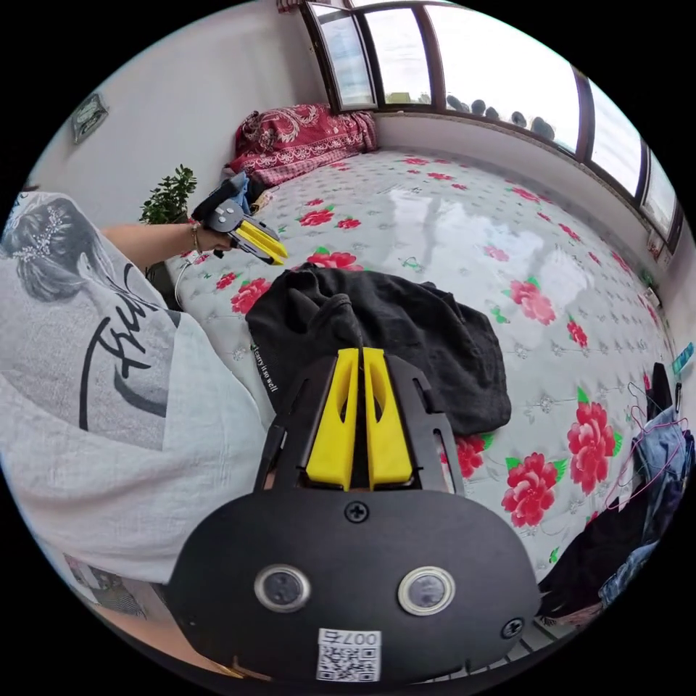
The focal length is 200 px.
Query: I want the one farther from the camera, the surface at (387, 182) or the surface at (451, 359).
1) the surface at (451, 359)
2) the surface at (387, 182)
Result: 2)
Query: I want the one farther from the camera, the surface at (404, 177) or the surface at (433, 301).
1) the surface at (404, 177)
2) the surface at (433, 301)
Result: 1)
Query: I want the one farther from the camera, the surface at (490, 504) or the surface at (249, 523).
1) the surface at (249, 523)
2) the surface at (490, 504)
Result: 2)
Query: Could you estimate how far the surface at (309, 502) is from the camera?
1) 1.8 inches
2) 1.1 inches
Result: 1)
Query: distance the surface at (433, 301) and the surface at (249, 523)
1) 22.3 inches
2) 13.7 inches
Result: 2)
